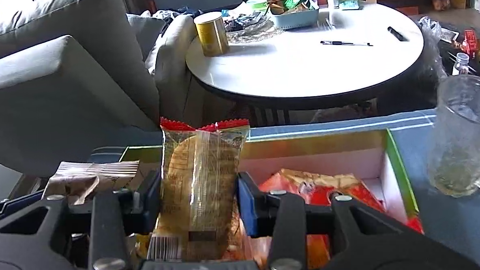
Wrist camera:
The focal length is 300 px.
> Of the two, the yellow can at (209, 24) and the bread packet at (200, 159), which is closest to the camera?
The bread packet
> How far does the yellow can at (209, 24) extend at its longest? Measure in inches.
4.7 inches
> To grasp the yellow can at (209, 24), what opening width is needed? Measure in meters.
0.072 meters
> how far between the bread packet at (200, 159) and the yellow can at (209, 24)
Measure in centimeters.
68.7 centimeters
